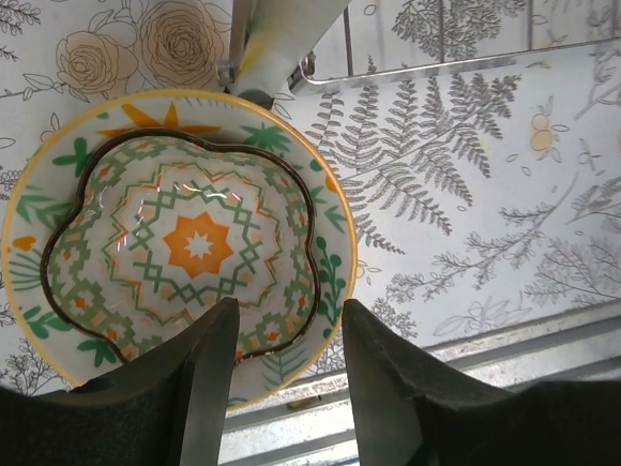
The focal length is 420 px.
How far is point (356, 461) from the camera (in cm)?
26.1
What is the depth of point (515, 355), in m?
0.262
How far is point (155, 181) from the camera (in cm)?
16.4
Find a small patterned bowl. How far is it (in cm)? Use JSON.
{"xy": [183, 222], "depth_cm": 17.8}
